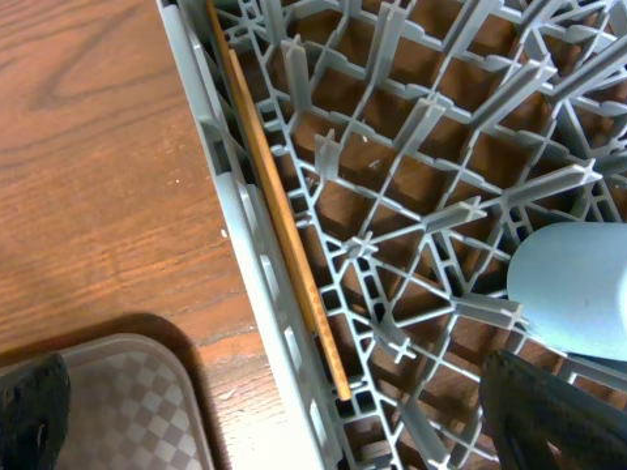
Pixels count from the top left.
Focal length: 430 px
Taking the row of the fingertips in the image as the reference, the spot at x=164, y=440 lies below it.
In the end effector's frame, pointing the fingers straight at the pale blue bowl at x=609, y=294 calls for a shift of 5.7 inches right and 1.0 inches down.
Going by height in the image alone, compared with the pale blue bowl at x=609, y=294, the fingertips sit lower.
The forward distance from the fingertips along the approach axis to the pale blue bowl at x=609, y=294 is 3.1 inches.
